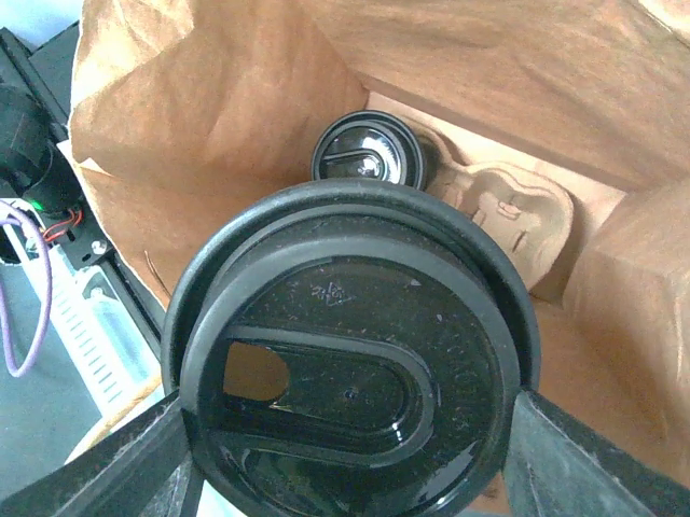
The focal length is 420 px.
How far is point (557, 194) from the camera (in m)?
0.333
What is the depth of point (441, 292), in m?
0.086
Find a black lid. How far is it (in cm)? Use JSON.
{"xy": [382, 296], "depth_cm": 8.6}
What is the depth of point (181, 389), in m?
0.086
